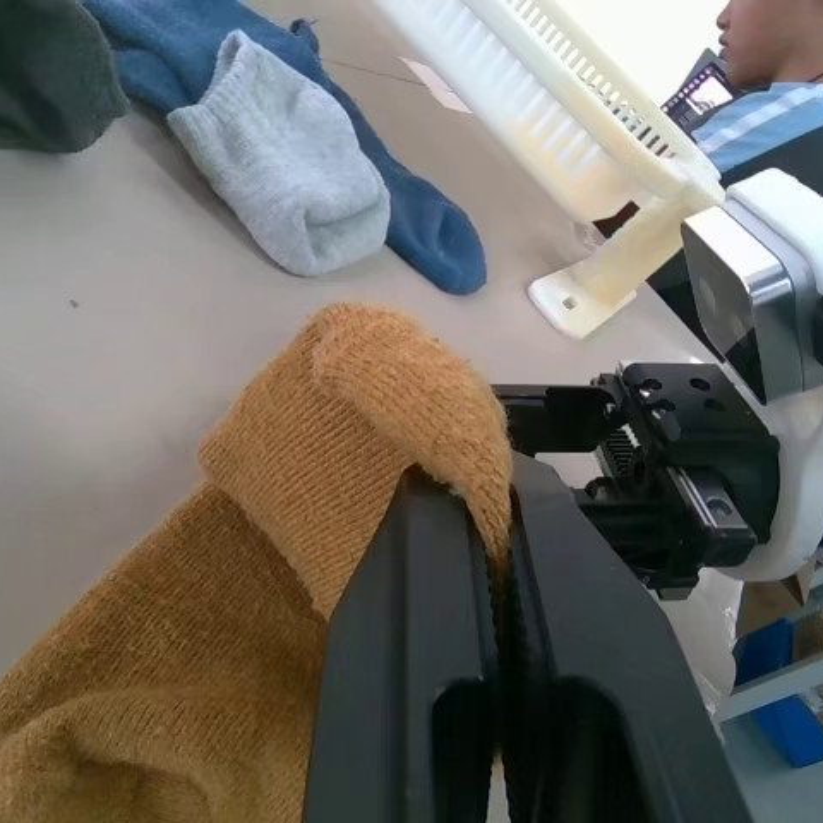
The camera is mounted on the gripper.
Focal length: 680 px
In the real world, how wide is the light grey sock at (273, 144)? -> Around 0.093 metres
